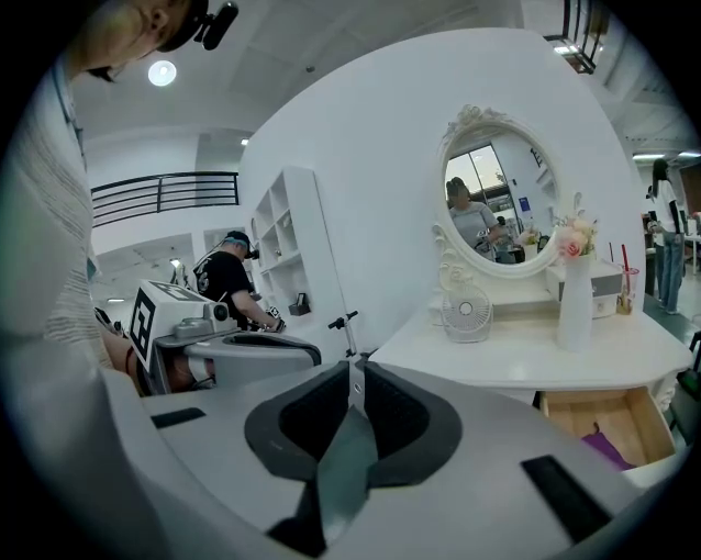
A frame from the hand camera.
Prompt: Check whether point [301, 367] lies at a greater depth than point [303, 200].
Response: nope

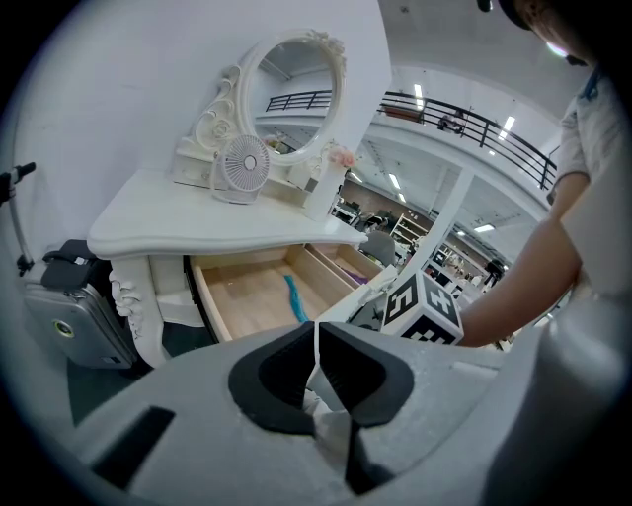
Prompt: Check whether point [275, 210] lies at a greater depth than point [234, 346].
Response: yep

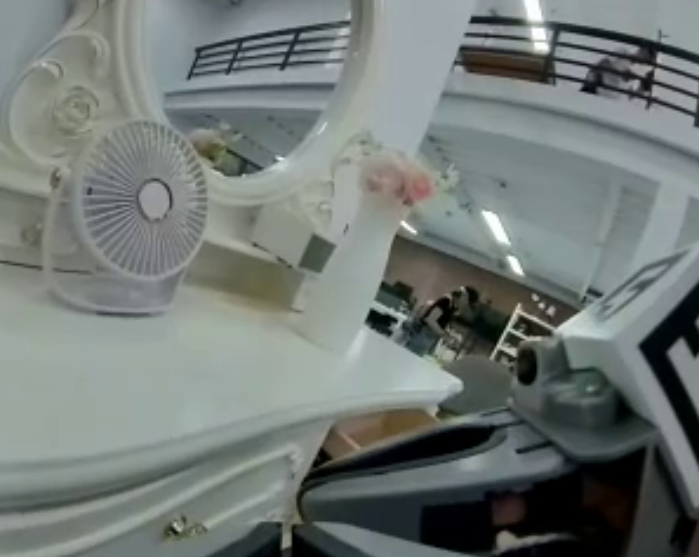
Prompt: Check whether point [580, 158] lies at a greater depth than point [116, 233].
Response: yep

